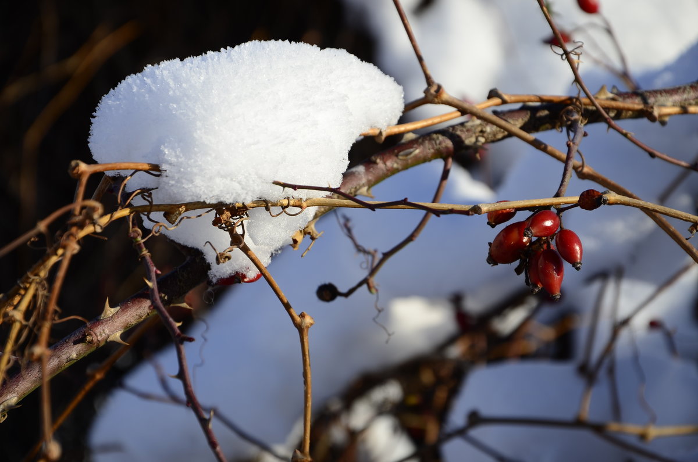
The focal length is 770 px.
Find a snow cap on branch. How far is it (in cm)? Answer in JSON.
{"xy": [243, 131], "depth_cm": 26.7}
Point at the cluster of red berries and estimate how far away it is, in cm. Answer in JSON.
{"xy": [534, 247], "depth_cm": 27.0}
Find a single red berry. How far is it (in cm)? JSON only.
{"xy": [551, 272], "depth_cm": 25.9}
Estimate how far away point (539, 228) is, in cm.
25.9
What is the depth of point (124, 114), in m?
0.28
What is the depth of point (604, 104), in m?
0.35
